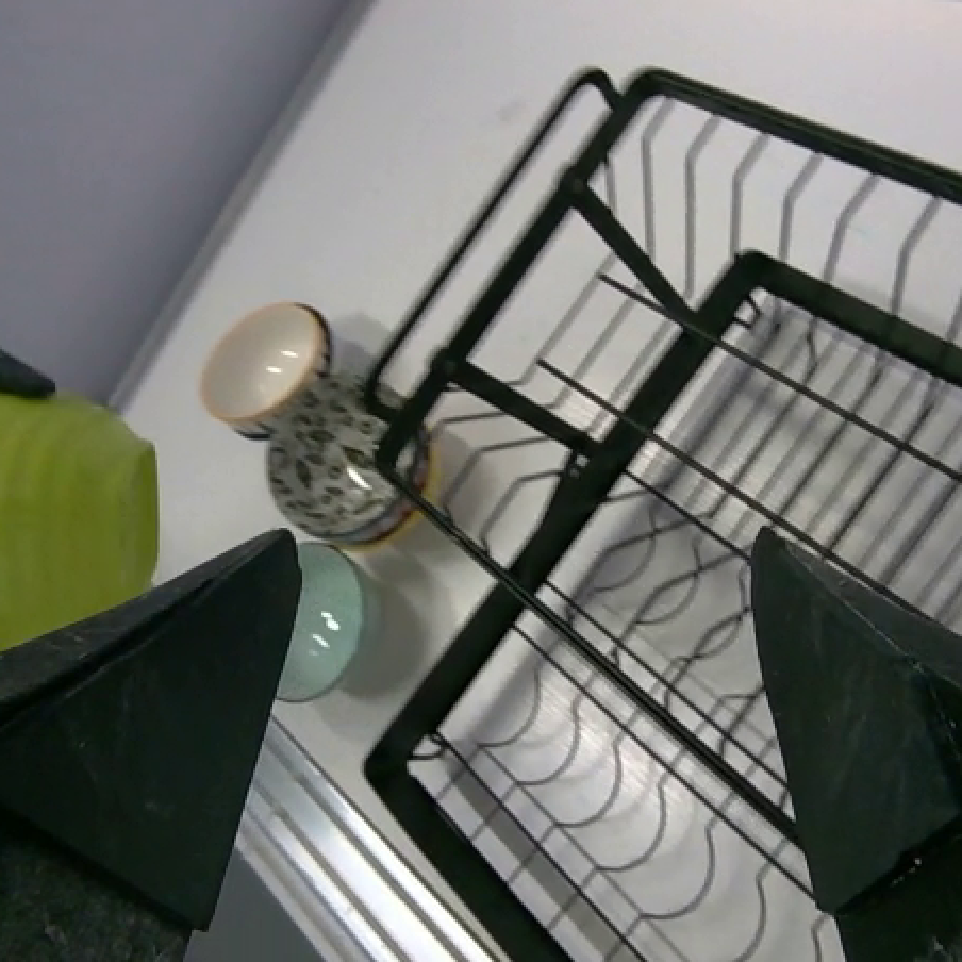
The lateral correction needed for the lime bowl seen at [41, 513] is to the left.
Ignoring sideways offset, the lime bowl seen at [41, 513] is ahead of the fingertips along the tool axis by 8 centimeters.
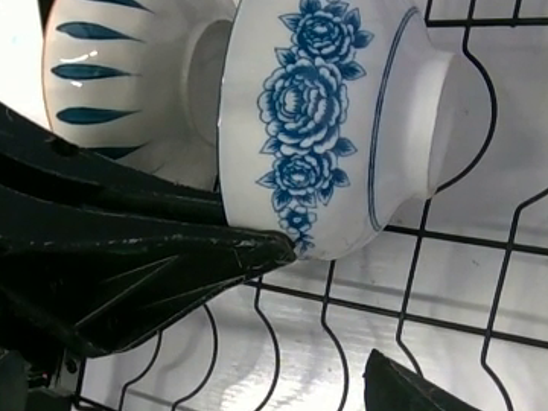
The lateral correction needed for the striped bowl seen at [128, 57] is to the left.
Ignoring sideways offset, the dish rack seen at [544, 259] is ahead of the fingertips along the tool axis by 9 centimeters.
